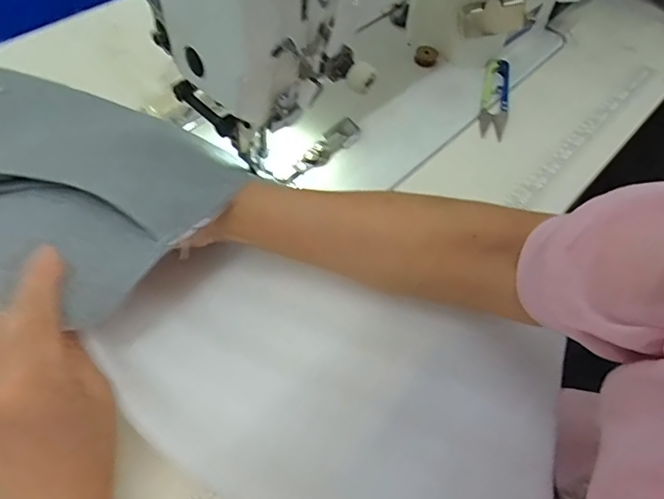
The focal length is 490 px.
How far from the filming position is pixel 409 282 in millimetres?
320

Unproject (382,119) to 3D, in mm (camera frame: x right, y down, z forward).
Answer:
(48, -123, 463)

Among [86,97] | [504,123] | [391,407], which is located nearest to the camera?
[391,407]

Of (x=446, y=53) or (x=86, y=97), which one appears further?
(x=446, y=53)

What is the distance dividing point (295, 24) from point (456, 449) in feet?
0.877

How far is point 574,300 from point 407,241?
0.101m

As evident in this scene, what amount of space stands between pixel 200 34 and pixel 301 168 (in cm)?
16.5

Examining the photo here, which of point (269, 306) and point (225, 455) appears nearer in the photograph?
point (225, 455)

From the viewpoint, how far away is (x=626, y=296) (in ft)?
0.757

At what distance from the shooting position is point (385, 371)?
31.4 centimetres

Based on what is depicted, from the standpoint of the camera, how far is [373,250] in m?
0.314

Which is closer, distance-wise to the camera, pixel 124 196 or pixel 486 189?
pixel 124 196

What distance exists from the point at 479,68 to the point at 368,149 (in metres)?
0.173

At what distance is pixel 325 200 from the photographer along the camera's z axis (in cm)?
31.4

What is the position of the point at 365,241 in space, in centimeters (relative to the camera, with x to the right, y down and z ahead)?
(2.1, -0.5, 31.2)

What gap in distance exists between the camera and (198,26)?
28.1cm

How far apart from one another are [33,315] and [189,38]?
0.184m

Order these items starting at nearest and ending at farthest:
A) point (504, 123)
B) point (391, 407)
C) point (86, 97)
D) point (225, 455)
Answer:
point (225, 455) → point (391, 407) → point (86, 97) → point (504, 123)

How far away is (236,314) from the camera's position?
317 millimetres

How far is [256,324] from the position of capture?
31.4 centimetres

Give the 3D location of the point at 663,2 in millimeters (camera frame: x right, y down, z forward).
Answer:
(400, -299, 590)

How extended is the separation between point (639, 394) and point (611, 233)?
0.079 meters

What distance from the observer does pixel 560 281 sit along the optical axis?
250 millimetres
